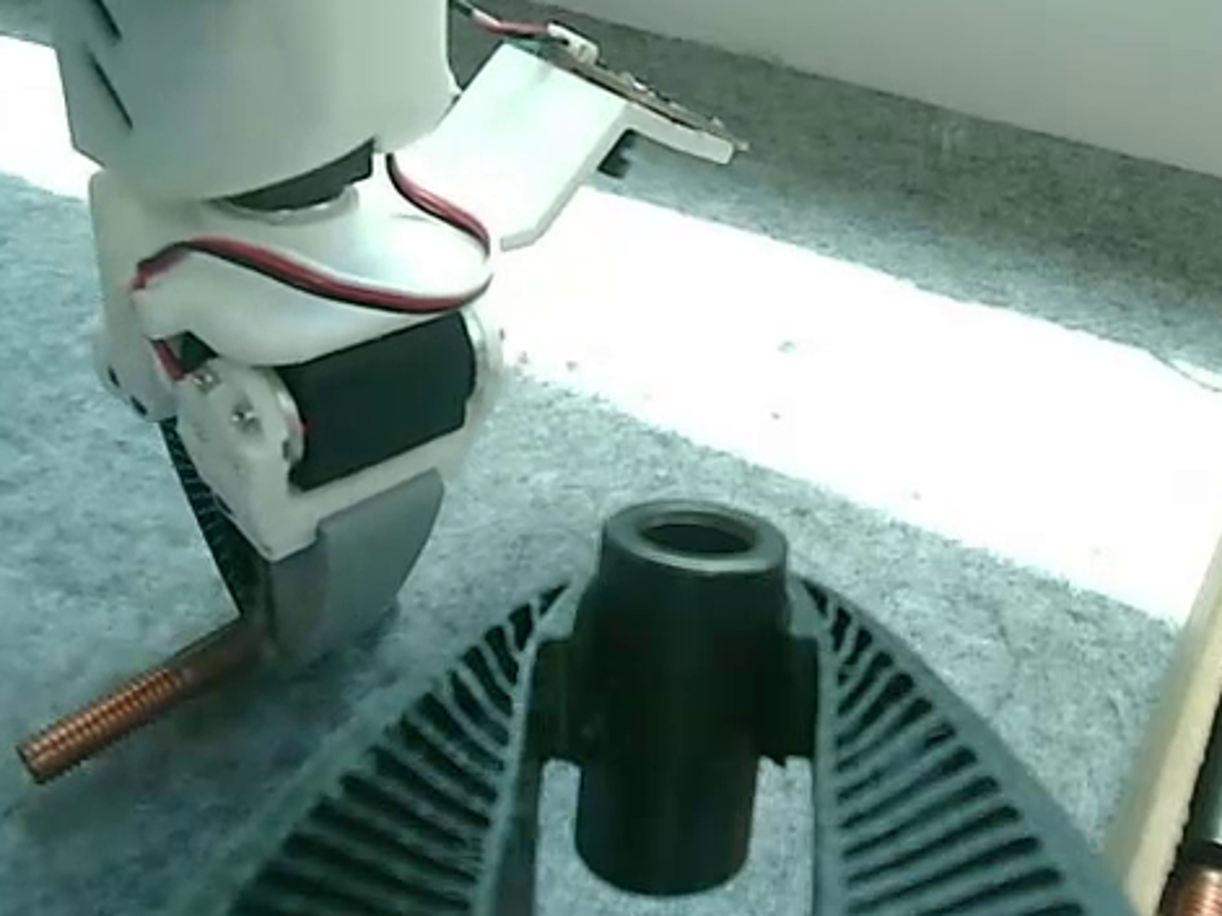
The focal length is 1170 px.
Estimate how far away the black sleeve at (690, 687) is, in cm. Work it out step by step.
Physical size ≈ 4.0 cm
Endpoints: (667, 896), (711, 504)
Size in pixels = √((711 − 667)² + (896 − 504)²) = 394 px
Distance = focal length × physical size ÷ size in pixels = 1170 × 4.0 ÷ 394 = 11.9 cm
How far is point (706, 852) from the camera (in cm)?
12.1
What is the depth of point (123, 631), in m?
0.246
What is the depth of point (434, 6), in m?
0.168
